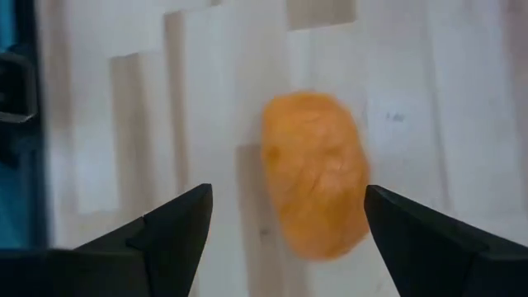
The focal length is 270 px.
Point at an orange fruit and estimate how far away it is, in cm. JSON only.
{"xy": [316, 172], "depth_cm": 12.8}
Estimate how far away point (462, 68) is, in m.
0.165
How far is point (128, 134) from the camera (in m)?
0.188
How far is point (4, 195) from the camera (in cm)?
19.5
